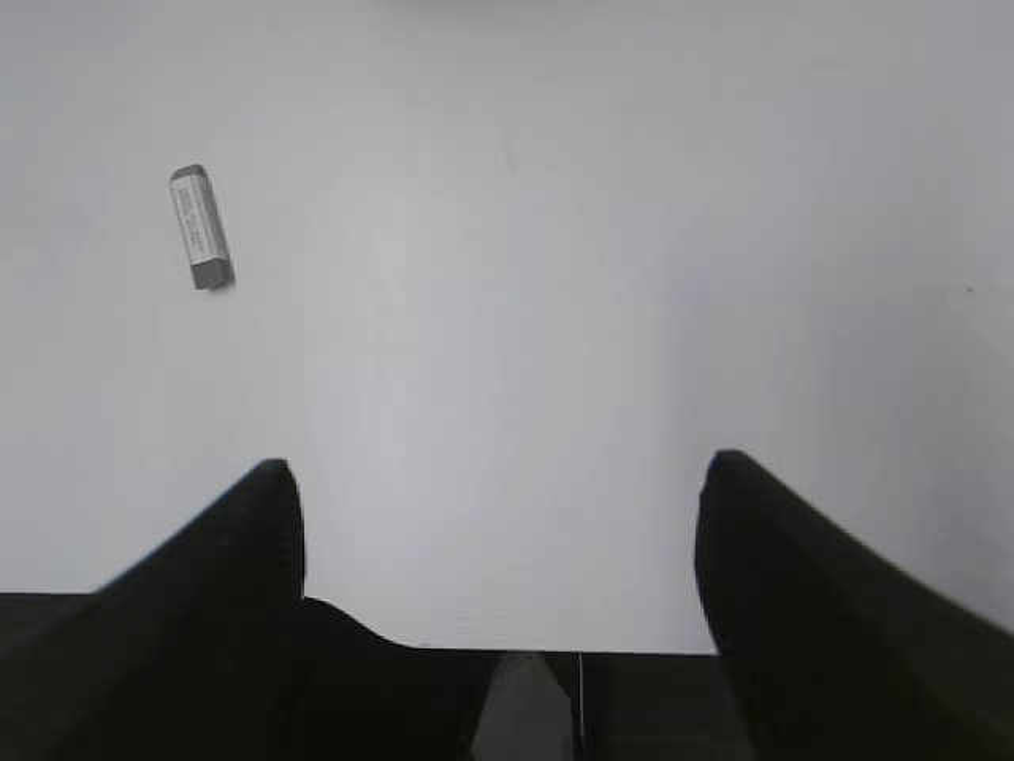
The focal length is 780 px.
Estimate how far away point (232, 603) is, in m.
0.093
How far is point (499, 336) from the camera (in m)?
0.376
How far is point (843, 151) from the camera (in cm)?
35.8
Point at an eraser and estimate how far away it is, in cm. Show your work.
Location: (198, 217)
Opposite edges: (185, 168), (216, 286)
Apparent size = √((216 - 185)² + (286 - 168)²) = 122 px
Physical size ≈ 6.3 cm
Depth = focal length · physical size / apparent size = 780 · 6.3 / 122 = 40.3 cm
